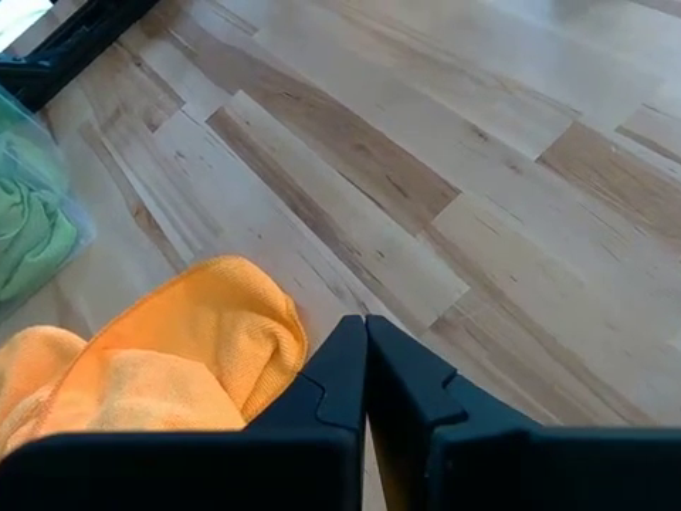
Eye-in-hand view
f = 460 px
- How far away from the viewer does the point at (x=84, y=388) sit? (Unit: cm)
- Around 30.4 cm.
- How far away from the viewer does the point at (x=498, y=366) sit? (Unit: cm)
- Around 25.3 cm.
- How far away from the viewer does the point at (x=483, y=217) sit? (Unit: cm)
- Around 29.2 cm.
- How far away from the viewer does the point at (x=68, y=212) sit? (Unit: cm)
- Around 41.3 cm.
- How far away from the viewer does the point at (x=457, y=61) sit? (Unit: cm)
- Around 35.0 cm.
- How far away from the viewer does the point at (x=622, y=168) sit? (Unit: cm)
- Around 27.6 cm.
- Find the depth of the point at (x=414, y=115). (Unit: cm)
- Around 34.2 cm.
